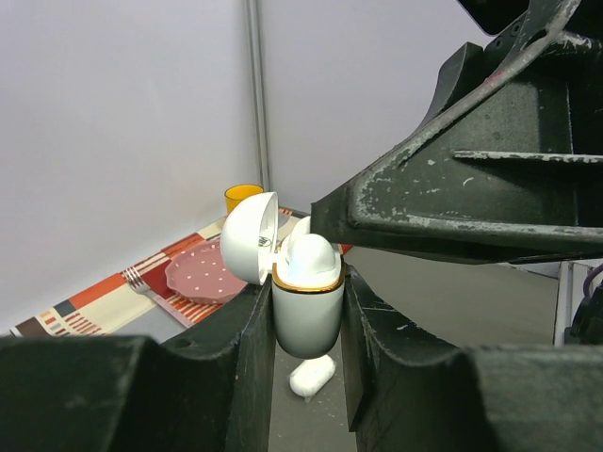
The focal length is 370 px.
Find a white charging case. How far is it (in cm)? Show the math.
Pixel: (306, 267)
Edges: (243, 200), (336, 336)
Apparent size = √((336 - 243)² + (336 - 200)²) = 165 px
Real size ≈ 5.2 cm
Distance = focal length × real size / apparent size = 370 × 5.2 / 165 = 11.7 cm
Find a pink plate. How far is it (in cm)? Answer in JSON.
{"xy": [198, 275], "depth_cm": 67.8}
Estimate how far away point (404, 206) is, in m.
0.099
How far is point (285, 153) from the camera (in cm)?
97.5
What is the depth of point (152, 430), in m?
0.039
